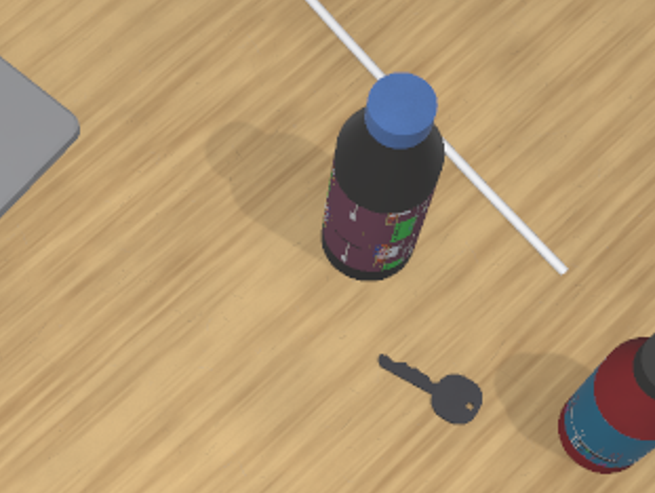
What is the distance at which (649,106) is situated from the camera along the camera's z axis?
77.1 cm

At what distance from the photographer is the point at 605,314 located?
724 mm

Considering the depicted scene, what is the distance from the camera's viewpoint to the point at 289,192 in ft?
2.421

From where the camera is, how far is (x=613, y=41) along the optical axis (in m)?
0.785

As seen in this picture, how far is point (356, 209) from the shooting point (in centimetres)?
64.3

